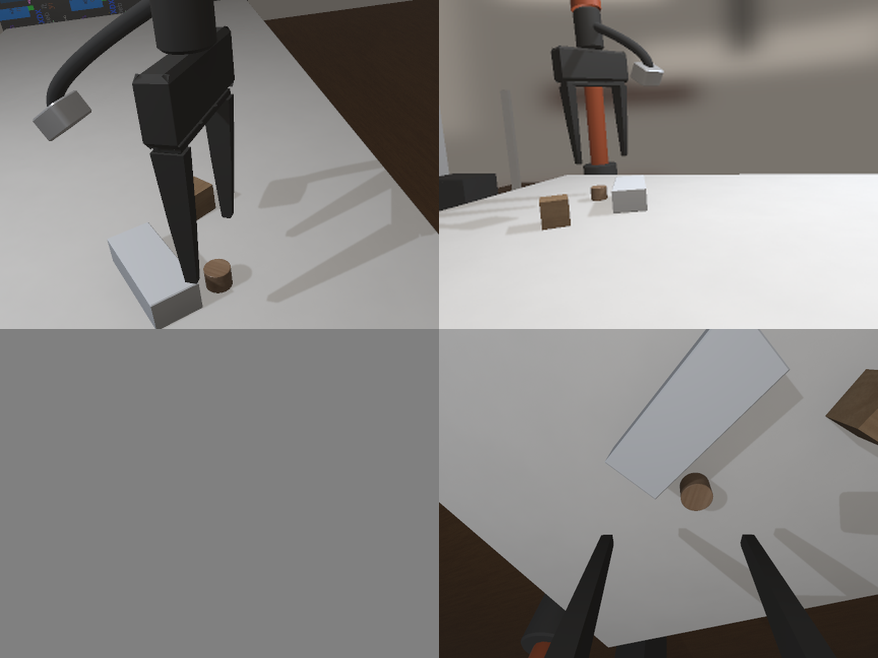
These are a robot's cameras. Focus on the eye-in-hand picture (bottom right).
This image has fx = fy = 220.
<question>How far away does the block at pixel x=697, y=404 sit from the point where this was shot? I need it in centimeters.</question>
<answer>13.7 centimetres</answer>
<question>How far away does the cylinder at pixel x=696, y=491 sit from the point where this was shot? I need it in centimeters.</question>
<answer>18.3 centimetres</answer>
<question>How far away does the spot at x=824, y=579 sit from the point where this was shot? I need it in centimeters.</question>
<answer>26.5 centimetres</answer>
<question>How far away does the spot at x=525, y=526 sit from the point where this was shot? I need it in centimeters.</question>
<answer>23.9 centimetres</answer>
